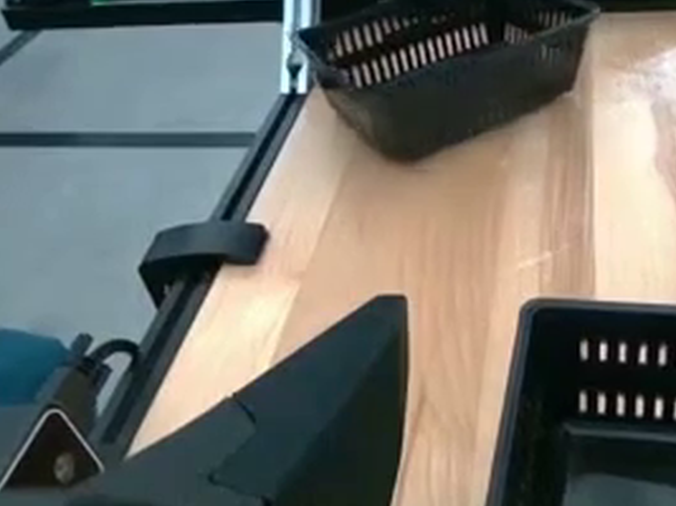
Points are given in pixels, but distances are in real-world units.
**Give an estimate of the distance between point (613, 132) and point (522, 31).**
4.0 inches

**Let me know how far beyond point (327, 170) point (92, 213) sits along the viewing direction.**
58.7 inches

**Between point (535, 18) and point (327, 170), how far is it?**
6.3 inches

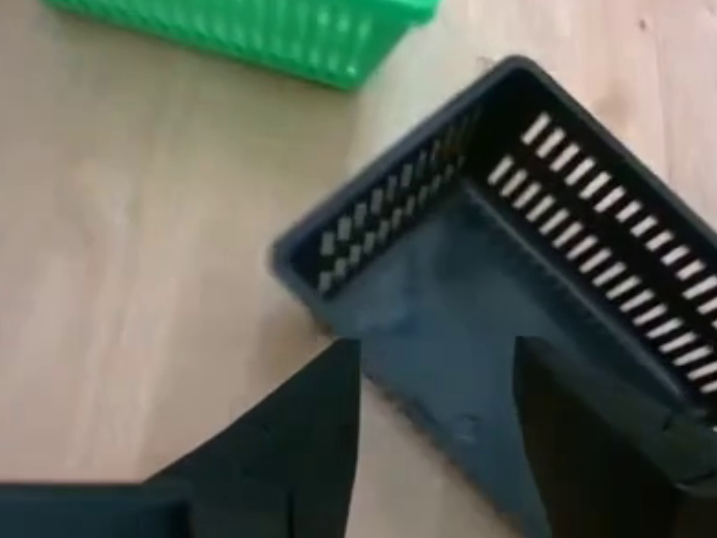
**Give an estimate of the distance between point (347, 168) and point (532, 375).**
5.4 inches

**Between point (54, 239) and point (444, 179), how far is it?**
5.0 inches

